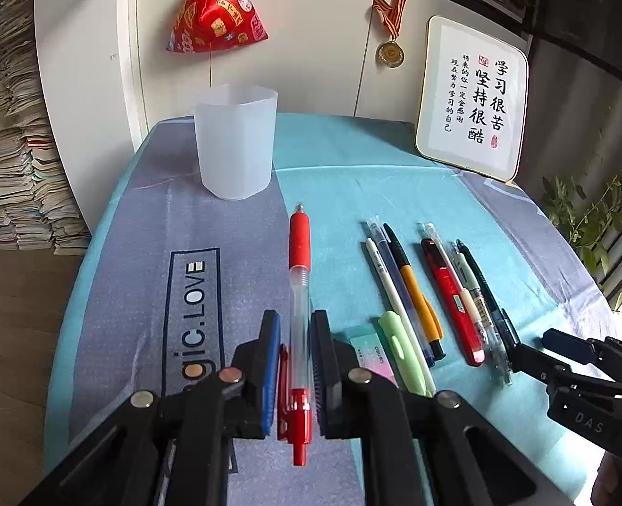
distance from camera to the red pen at pixel (299,269)?
15 cm.
Does the translucent cup at pixel (234,141) lie beyond 10 cm of the camera?
Yes.
Find the distance between the point at (302,393) and the camera.
10 cm.
depth from camera for the point at (463,190)
34 cm.
How far away from the viewer does the point at (95,319) sit?
16 cm.
Straight-line distance, the translucent cup at pixel (234,141) to the red pen at pixel (299,269)?
14 cm.
distance from camera to the point at (144,95)?
52 cm.
Tell which is farther away: the point at (51,265) or the point at (326,401).
The point at (51,265).
